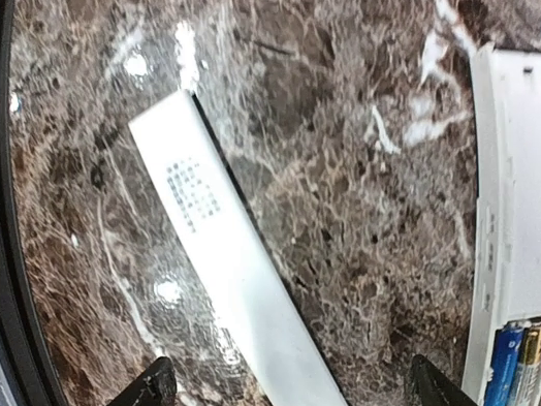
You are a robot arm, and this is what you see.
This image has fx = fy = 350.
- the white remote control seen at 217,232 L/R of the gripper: left
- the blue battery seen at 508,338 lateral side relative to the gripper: right
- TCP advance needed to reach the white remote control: 4.6 cm
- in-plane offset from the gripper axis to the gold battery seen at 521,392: right by 8.6 cm; down by 2.0 cm
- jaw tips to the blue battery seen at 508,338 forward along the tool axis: 0.6 cm
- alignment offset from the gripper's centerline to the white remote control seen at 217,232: left by 2.6 cm; up by 2.1 cm
